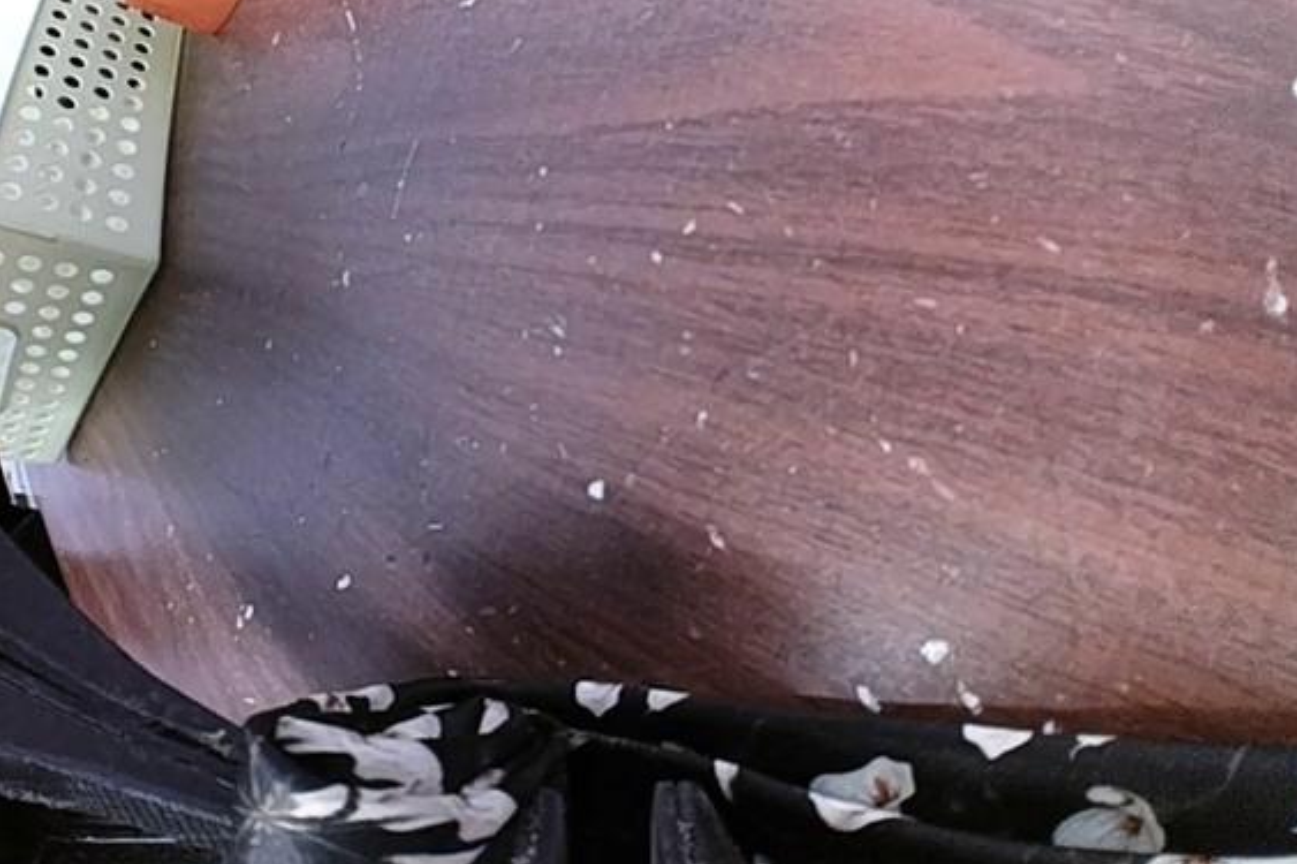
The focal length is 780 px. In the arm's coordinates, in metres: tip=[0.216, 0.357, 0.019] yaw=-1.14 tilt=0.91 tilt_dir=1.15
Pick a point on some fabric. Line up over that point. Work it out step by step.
Fabric: at (434, 816)
Going straight down, the gripper lands at: (608, 818)
Error right in the picture ≈ -0.003 m
Error up in the picture ≈ 0.005 m
Picture right, in the arm's axes = (cos(yaw), sin(yaw)) = (cos(-1.14), sin(-1.14)) = (0.418, -0.909)
Picture up, in the arm's axes = (-sin(yaw), cos(yaw)) = (0.909, 0.418)
Move = error right × picture right + error up × picture up = -0.003 × (0.418, -0.909) + 0.005 × (0.909, 0.418) = (0.003, 0.005) m
Goal = tip + move = (0.216, 0.357) + (0.003, 0.005) = (0.219, 0.362) m
Distance to move = √(0.003² + 0.005²) = 0.006 m
Lined up already (within 0.02 m)? 0.006 < 0.02, so yes
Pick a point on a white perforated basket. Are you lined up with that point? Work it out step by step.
White perforated basket: at (61, 254)
Going straight down, the gripper lands at: (608, 818)
Error right in the picture ≈ -0.233 m
Error up in the picture ≈ 0.144 m
Picture right, in the arm's axes = (cos(yaw), sin(yaw)) = (cos(-1.14), sin(-1.14)) = (0.418, -0.909)
Picture up, in the arm's axes = (-sin(yaw), cos(yaw)) = (0.909, 0.418)
Move = error right × picture right + error up × picture up = -0.233 × (0.418, -0.909) + 0.144 × (0.909, 0.418) = (0.034, 0.272) m
Goal = tip + move = (0.216, 0.357) + (0.034, 0.272) = (0.250, 0.629) m
Distance to move = √(0.034² + 0.272²) = 0.274 m
Lined up (within 0.02 m)? 0.274 ≥ 0.02, so no
